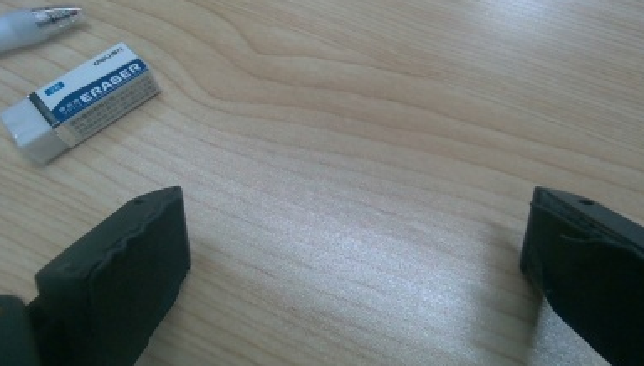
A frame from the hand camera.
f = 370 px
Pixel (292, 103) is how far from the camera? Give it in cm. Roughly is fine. 12
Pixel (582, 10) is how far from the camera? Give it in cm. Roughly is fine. 14
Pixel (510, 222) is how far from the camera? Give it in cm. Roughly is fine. 10
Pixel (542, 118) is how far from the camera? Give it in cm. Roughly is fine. 12
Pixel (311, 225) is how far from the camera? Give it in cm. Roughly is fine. 10
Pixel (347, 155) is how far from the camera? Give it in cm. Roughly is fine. 11
